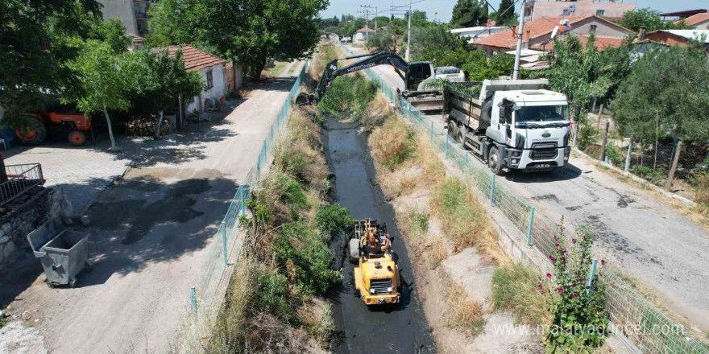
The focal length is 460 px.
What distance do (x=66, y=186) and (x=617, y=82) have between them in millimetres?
23462

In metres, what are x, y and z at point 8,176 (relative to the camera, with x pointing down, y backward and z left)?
(-0.01, -11.36, 8.54)

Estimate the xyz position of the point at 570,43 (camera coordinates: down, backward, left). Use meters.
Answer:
(-7.37, -25.42, -11.90)

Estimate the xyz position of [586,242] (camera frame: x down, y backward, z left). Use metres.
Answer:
(1.04, -7.27, -3.67)

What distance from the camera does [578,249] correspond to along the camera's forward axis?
8.25m

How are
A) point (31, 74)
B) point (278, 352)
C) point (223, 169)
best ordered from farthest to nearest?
point (223, 169) → point (31, 74) → point (278, 352)

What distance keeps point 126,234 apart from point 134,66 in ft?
31.5

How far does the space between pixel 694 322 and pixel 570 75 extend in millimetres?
15553

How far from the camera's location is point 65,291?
8.80m

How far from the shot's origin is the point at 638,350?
6578mm

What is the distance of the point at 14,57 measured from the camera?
10688 millimetres

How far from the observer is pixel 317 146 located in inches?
841

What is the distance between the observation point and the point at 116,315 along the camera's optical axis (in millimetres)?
8125

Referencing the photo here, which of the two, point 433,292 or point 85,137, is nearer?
point 433,292

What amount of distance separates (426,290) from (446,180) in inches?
170

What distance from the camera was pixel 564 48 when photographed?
24.0 m

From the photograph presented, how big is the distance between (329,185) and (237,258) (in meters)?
8.17

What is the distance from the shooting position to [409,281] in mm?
12047

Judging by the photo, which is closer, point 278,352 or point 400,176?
point 278,352

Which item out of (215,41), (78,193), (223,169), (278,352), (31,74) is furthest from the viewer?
(215,41)

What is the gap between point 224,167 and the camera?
1612 cm

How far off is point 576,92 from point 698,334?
49.6 feet

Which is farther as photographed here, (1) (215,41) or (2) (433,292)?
(1) (215,41)
